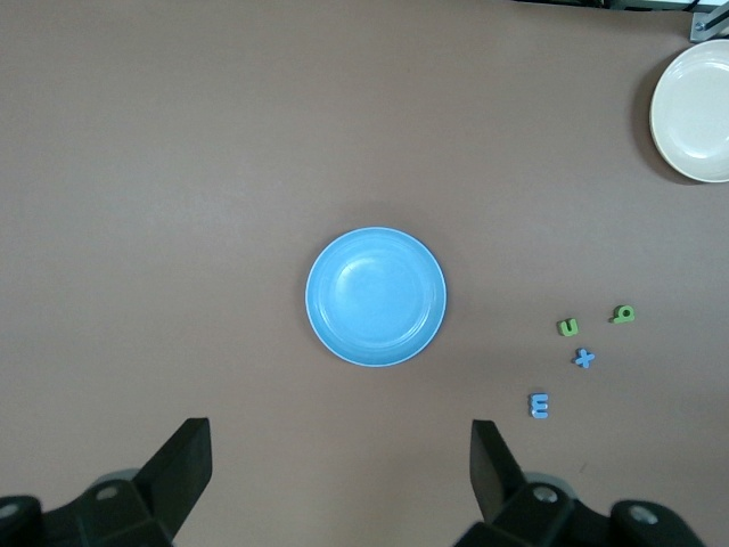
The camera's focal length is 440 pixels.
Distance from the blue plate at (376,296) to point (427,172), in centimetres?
19.7cm
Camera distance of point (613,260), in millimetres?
664mm
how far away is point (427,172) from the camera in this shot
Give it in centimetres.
64.6cm
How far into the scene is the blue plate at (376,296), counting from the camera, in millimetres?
648mm
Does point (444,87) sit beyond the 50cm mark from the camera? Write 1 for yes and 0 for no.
1
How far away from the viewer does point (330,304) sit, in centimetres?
64.5cm
